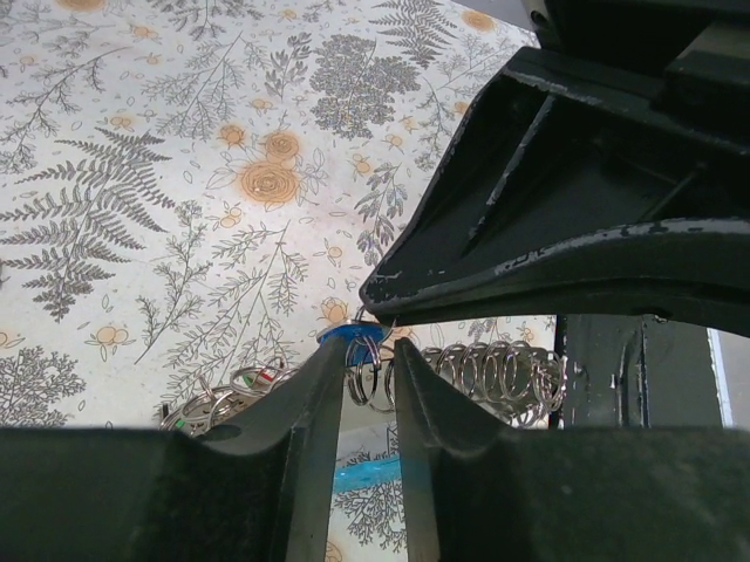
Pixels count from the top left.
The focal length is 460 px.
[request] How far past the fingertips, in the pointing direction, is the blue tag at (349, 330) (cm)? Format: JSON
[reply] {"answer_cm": 0.7}
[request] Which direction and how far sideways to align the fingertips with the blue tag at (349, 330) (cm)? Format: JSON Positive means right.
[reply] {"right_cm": -0.6}
